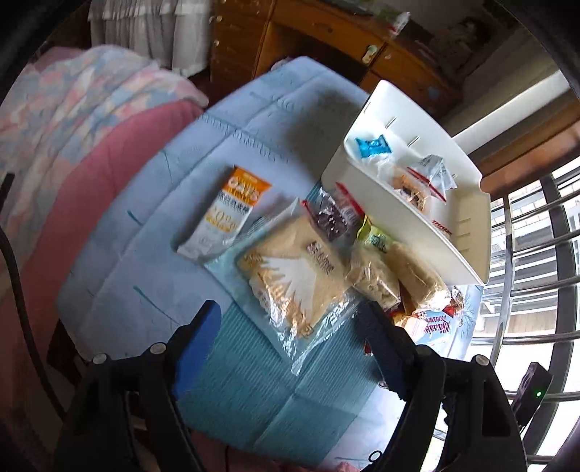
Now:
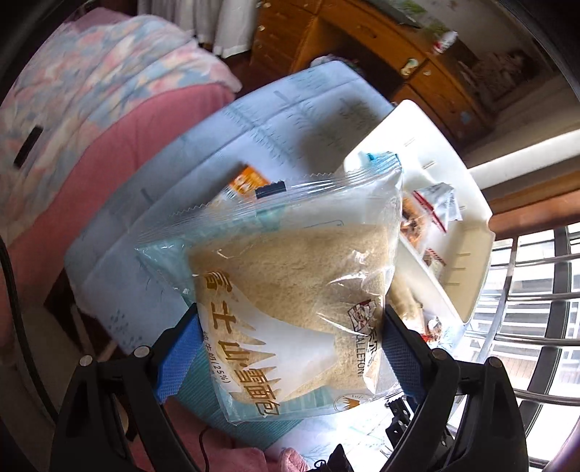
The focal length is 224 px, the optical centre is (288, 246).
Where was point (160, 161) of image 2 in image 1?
[143, 179]
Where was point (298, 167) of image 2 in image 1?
[291, 162]
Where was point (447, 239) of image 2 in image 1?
[447, 208]
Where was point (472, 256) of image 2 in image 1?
[473, 221]
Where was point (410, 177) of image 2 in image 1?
[399, 155]
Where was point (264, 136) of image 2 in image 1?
[250, 136]
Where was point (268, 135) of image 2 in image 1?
[253, 135]
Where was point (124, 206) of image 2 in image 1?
[112, 235]
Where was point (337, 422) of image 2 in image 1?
[381, 414]
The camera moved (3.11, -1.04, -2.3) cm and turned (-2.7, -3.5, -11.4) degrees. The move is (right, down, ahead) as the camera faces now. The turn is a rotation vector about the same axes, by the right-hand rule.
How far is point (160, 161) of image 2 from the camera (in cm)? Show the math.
In image 1: (143, 179)
Lens distortion: too large to triangulate
Depth by eye ≈ 26.3 cm
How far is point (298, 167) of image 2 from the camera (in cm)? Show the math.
In image 1: (291, 162)
Lens distortion: small
Corrected for the turn = (291, 162) rotated by (2.7, 3.5, 11.4) degrees = (323, 153)
Shift in x = 323 - 298 = 25 px
Pixels from centre = 323 - 288 = 35 px
Depth = (focal length × move right - pixels from centre × move ahead) / shift = (224 × 3.11 - 35 × (-2.3)) / 25 = (696.64 - (-80.5)) / 25 = 777.14 / 25 = 31.1 cm
